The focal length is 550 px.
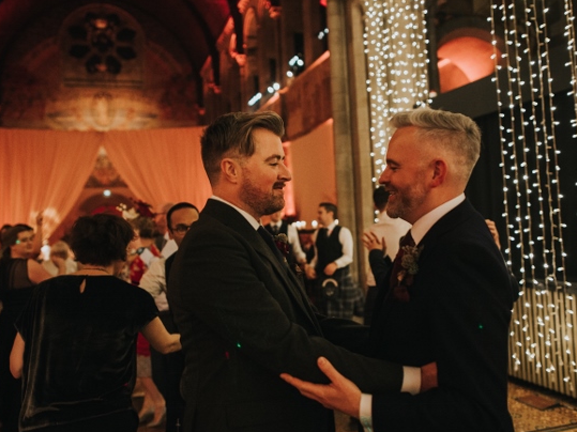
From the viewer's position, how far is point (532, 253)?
497 cm

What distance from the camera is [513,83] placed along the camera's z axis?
530 centimetres

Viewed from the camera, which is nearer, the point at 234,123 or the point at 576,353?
the point at 234,123

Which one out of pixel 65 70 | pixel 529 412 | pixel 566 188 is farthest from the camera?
pixel 65 70

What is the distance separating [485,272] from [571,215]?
449cm

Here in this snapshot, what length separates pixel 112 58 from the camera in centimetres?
2004

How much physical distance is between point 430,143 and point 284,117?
11.2 m

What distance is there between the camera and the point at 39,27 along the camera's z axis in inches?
769

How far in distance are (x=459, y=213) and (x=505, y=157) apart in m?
4.76

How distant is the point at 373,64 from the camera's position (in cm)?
742

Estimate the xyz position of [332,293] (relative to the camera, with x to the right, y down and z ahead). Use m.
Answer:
(0.44, 0.78, 5.59)

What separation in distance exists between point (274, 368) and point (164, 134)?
51.4 ft

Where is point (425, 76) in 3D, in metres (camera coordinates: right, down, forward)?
(1.74, -1.77, 7.08)

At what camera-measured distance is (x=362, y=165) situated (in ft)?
25.3

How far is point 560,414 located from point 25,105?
1945 cm

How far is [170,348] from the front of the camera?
226 cm

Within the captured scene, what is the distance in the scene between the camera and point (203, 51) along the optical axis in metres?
20.0

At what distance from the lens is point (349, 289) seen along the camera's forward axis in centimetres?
627

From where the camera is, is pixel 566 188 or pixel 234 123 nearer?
pixel 234 123

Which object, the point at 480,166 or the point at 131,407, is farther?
the point at 480,166

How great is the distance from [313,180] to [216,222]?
31.1 feet

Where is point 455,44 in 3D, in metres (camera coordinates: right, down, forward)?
(3.25, -3.34, 10.88)

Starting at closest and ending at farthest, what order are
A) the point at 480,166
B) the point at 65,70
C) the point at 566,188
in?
the point at 566,188 → the point at 480,166 → the point at 65,70
